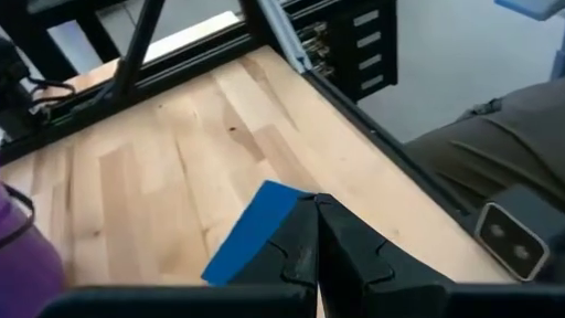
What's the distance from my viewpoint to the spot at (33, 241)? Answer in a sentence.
The depth is 28.6 centimetres.
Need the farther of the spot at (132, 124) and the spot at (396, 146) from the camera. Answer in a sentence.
The spot at (132, 124) is further.
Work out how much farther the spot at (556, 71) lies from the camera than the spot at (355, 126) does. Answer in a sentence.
The spot at (556, 71) is farther by 40.2 centimetres.
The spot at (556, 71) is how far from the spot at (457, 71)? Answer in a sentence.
My estimate is 87.2 centimetres.
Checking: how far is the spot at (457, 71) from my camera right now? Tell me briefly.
Estimated at 160.7 centimetres.
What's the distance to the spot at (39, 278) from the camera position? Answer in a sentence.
The depth is 28.5 centimetres.
